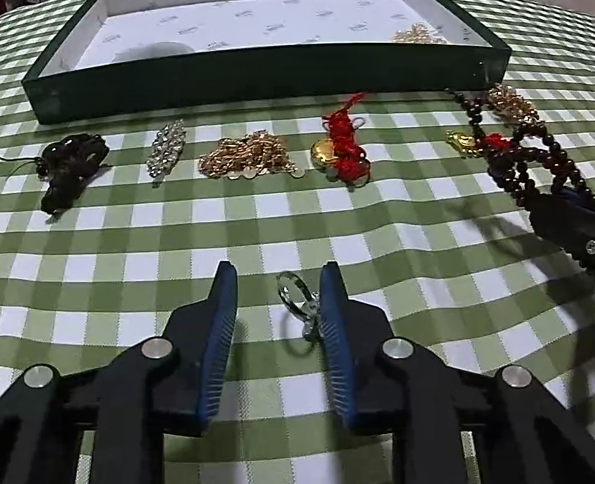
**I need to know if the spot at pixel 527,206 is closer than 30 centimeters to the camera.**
yes

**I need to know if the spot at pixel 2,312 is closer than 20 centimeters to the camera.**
yes

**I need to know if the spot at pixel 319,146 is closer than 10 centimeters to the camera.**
no

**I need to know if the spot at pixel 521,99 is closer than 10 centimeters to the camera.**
no

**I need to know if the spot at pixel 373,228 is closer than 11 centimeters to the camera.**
no

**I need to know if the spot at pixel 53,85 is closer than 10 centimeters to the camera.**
no

